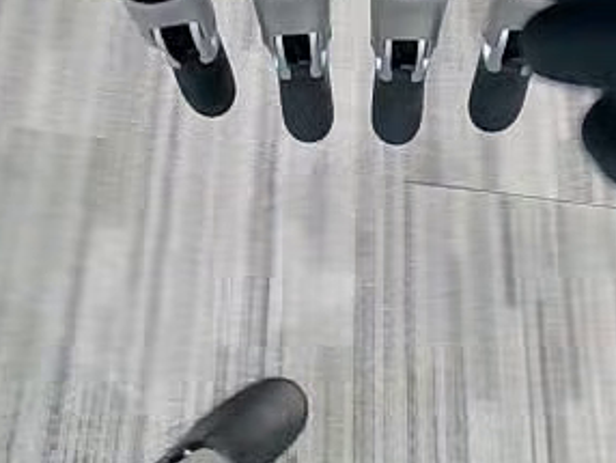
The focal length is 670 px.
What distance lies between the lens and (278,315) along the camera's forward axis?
62.6 cm

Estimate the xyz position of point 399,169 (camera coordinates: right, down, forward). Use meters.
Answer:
(0.097, -0.066, 0.697)

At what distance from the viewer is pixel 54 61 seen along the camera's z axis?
63.5 cm

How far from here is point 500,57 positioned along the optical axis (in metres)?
0.160

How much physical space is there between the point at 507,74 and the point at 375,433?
0.507 metres

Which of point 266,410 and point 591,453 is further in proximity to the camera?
point 591,453

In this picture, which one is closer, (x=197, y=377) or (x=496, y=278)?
(x=197, y=377)

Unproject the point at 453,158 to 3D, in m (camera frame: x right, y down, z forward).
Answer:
(0.159, -0.080, 0.718)

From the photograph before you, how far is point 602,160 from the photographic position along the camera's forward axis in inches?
2.74

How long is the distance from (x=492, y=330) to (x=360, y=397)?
15.6 cm

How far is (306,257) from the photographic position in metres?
0.646

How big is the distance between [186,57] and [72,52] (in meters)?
0.517

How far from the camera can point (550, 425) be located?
665 millimetres

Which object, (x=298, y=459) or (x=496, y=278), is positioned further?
(x=496, y=278)

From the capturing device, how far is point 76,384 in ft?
1.879

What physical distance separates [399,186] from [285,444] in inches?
10.91

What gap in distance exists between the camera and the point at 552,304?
27.63 inches

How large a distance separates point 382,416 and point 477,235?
213 mm

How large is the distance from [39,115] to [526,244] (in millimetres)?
496

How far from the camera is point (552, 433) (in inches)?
26.07

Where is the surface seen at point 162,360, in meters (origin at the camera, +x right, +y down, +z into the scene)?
(-0.122, 0.110, 0.593)
